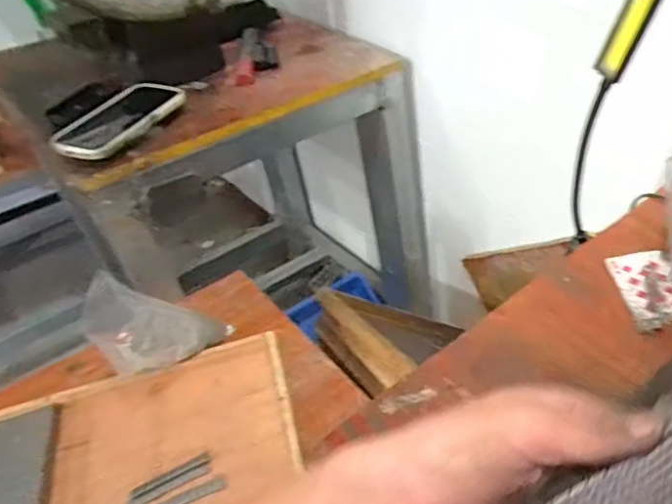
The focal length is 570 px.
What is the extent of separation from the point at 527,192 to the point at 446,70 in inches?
10.99

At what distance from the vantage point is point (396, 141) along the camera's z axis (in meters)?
1.025

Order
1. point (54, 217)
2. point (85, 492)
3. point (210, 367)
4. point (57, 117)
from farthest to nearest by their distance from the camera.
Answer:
point (54, 217) > point (57, 117) > point (210, 367) > point (85, 492)

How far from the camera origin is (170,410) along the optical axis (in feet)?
2.488

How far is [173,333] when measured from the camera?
76.4 centimetres

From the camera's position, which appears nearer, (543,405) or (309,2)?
(543,405)

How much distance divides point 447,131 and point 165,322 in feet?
1.922

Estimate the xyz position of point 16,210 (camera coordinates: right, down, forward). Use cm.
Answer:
(-88.4, -10.9, 186.0)

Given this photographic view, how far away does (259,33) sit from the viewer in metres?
1.085

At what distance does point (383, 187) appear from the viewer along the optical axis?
110.0cm

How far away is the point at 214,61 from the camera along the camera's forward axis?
98.0 centimetres

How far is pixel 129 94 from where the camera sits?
2.927 feet

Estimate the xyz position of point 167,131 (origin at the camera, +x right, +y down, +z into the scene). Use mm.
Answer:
(-214, -157, 832)

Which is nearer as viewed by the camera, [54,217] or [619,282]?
[619,282]

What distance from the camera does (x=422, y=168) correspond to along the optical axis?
3.548ft

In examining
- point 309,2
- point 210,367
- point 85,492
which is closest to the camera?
point 85,492

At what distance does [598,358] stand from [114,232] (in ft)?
2.212

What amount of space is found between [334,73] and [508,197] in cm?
40.3

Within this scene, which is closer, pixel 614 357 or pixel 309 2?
pixel 614 357

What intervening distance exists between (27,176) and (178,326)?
2.827ft

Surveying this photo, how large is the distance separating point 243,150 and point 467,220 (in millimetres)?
480

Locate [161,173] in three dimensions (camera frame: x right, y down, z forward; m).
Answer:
(-0.215, -0.098, 0.805)

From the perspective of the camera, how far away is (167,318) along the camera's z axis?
75.2 cm
